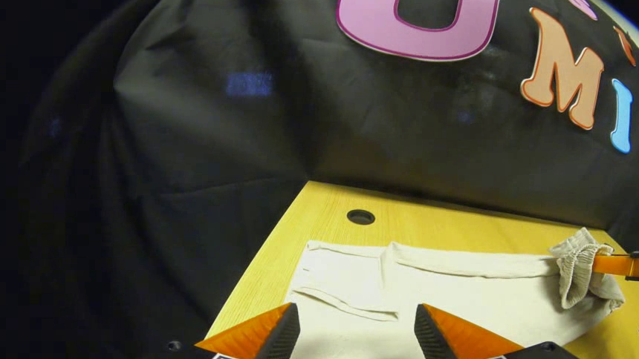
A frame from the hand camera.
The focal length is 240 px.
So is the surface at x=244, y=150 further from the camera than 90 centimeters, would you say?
Nope

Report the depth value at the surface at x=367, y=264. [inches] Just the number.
12.0

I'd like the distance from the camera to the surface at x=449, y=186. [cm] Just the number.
47.3

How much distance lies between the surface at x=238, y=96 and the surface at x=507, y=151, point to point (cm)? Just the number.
57.2

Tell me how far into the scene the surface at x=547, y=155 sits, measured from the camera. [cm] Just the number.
36.2

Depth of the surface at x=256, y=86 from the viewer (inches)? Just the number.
16.9

